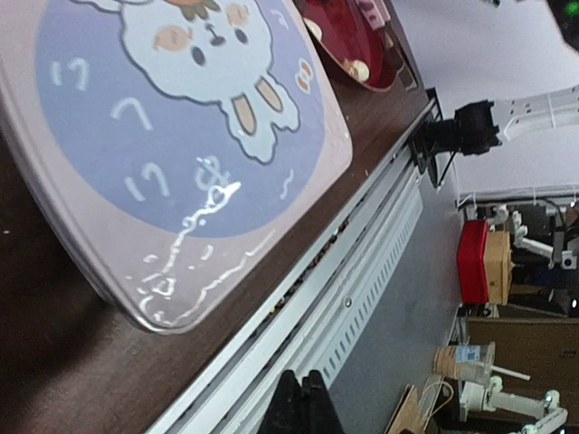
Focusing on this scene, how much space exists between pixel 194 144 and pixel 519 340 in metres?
3.202

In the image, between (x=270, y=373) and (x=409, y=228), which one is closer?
(x=270, y=373)

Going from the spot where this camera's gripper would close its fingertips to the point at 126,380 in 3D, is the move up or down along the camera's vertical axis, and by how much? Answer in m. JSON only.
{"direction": "down", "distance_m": 0.033}

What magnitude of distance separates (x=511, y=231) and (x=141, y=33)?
4.454ft

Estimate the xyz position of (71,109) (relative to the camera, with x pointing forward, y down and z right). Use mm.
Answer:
(76, -38, -74)

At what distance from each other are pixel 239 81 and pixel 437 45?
671 mm

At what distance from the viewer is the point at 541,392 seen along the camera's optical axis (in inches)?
80.03

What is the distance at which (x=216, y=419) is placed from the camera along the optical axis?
0.578ft

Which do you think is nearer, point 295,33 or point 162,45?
point 162,45

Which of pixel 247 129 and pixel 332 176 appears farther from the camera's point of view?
pixel 332 176

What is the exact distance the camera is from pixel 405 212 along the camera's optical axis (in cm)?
42.7

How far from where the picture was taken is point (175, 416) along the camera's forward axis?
15.5 centimetres

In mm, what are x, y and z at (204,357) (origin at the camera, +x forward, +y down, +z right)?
(177, 85, -60)

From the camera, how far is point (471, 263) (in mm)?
670

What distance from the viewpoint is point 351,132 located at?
0.329 m

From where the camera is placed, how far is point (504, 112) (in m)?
0.393

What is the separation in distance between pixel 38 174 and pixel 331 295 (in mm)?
249

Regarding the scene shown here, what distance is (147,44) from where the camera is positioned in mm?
94

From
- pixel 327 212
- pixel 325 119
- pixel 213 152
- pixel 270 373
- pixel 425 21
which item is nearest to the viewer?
pixel 213 152

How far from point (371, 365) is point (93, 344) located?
0.303 m

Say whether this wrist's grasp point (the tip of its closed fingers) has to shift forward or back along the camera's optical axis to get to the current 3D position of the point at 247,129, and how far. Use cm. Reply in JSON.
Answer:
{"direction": "forward", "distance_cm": 3.9}

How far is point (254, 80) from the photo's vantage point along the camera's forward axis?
0.444 feet

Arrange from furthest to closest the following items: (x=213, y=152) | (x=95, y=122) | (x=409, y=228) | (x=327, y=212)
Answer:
(x=409, y=228) → (x=327, y=212) → (x=213, y=152) → (x=95, y=122)

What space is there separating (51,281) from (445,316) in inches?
27.03

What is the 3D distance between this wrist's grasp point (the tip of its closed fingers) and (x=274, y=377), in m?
0.144

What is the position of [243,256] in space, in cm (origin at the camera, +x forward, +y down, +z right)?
(12.9, 1.3, -2.3)

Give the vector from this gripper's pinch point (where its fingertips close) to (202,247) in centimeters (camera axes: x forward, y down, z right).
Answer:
(2.0, -4.5, -3.8)
